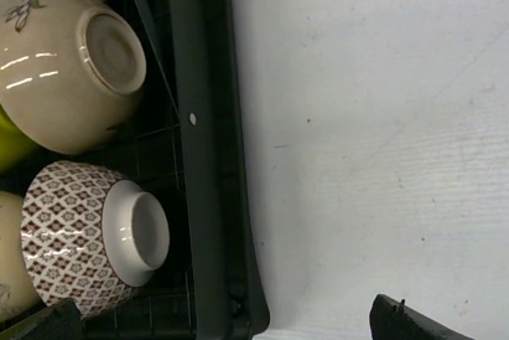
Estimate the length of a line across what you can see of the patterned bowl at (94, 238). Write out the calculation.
True span ≈ 9.4 cm
Edges: (22, 217), (161, 265)
Span in pixels = √((161 − 22)² + (265 − 217)²) = 147 px
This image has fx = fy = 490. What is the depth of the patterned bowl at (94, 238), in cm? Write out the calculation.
Distance = focal length × true span / span in pixels = 490 × 9.4 / 147 = 31.3 cm
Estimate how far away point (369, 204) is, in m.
0.35
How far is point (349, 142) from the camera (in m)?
0.36
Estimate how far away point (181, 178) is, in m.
0.38
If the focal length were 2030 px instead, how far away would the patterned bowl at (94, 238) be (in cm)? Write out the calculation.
Distance = focal length × true span / span in pixels = 2030 × 9.4 / 147 = 129.8 cm
